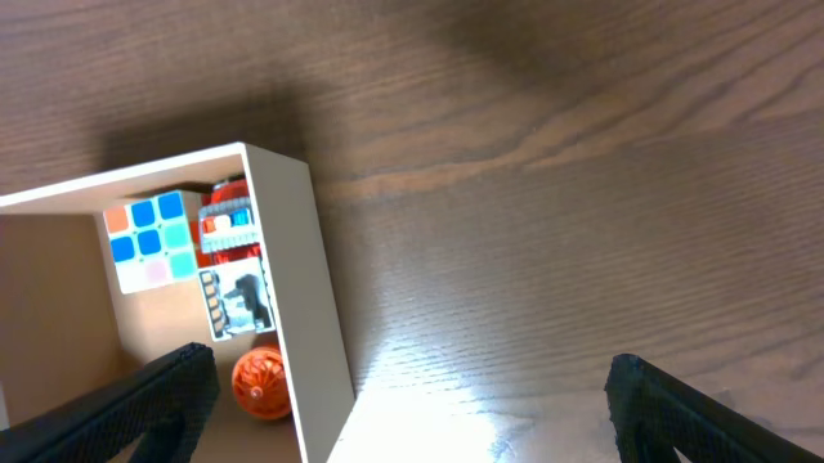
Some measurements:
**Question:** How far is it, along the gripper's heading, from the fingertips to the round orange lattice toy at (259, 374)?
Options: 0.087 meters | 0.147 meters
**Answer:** 0.147 meters

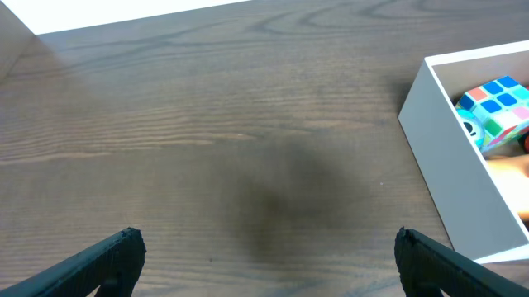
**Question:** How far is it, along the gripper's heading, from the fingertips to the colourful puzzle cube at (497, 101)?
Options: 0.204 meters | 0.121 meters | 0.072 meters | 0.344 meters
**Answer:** 0.204 meters

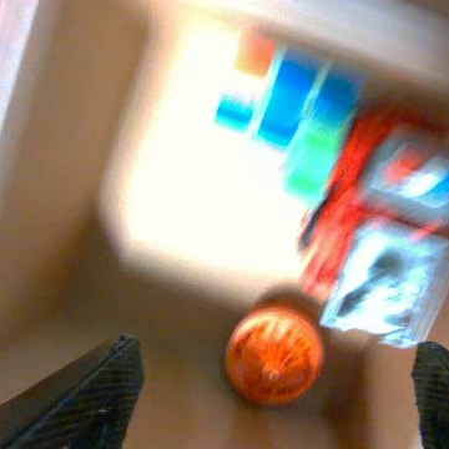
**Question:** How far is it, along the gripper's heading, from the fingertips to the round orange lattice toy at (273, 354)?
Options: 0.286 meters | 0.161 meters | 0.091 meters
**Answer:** 0.091 meters

